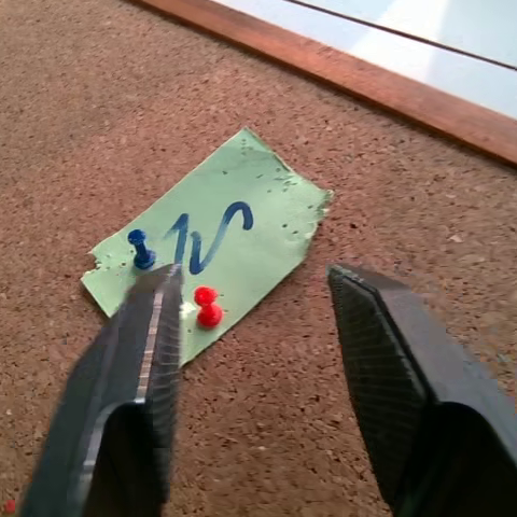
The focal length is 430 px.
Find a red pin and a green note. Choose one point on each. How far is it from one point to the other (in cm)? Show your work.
Red pin: at (210, 315), depth ≈ 12.2 cm
Green note: at (239, 220), depth ≈ 14.0 cm
Difference in the image plane ≈ 3.0 cm
Depth difference = 14.0 − 12.2 = 1.8 cm
Distance = √(difference in the image plane² + depth difference²) = √(3.0² + 1.8²) = 3.5 cm
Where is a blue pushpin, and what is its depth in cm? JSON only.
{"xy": [143, 261], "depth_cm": 13.5}
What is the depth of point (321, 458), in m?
0.10
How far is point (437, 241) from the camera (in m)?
0.13
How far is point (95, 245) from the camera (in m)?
0.14
